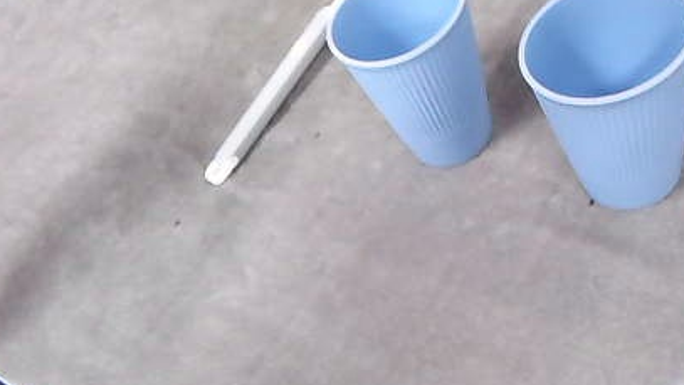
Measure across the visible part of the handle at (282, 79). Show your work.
True span ≈ 16.7 cm
Edges: (210, 182), (330, 12)
Apparent span = √((330 - 210)² + (182 - 12)²) = 208 px
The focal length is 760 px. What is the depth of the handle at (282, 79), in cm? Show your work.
Depth = focal length · true span / apparent span = 760 · 16.7 / 208 = 61.0 cm
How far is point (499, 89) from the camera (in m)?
0.513
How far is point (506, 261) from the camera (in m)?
0.444
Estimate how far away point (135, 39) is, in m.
0.704
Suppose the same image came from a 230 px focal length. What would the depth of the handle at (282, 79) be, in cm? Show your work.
Depth = focal length · true span / apparent span = 230 · 16.7 / 208 = 18.5 cm
